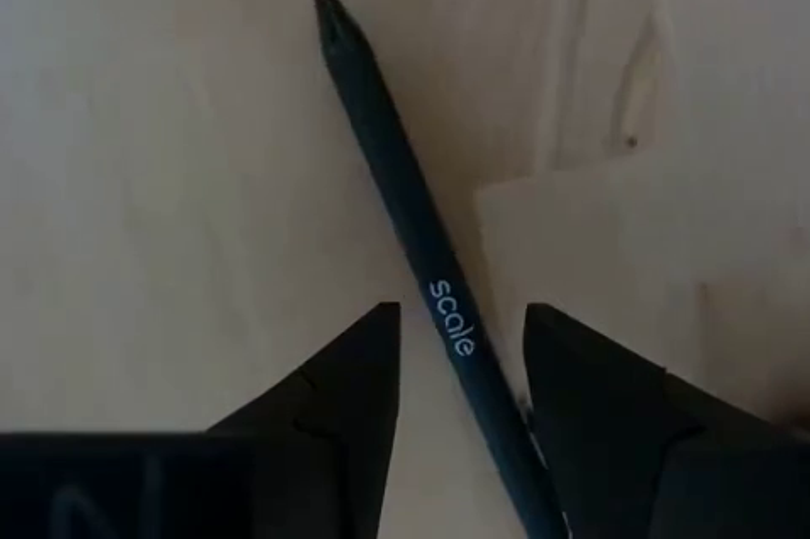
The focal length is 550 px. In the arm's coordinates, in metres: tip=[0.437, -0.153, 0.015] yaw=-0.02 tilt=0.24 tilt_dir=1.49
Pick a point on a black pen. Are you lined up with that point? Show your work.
Black pen: at (348, 53)
Where the gripper would land: (467, 318)
Offset right in the image ≈ -0.025 m
Offset up in the image ≈ 0.058 m
Image right, in the arm's axes = (cos(yaw), sin(yaw)) = (cos(-0.02), sin(-0.02)) = (1.000, -0.020)
Image up, in the arm's axes = (-sin(yaw), cos(yaw)) = (0.020, 1.000)
Move = offset right × image right + offset up × image up = -0.025 × (1.000, -0.020) + 0.058 × (0.020, 1.000) = (-0.024, 0.059) m
New position = tip + move = (0.437, -0.153) + (-0.024, 0.059) = (0.413, -0.094) m
Length of the move = √((-0.024)² + 0.059²) = 0.064 m
Lined up (within 0.02 m)? 0.064 ≥ 0.02, so no
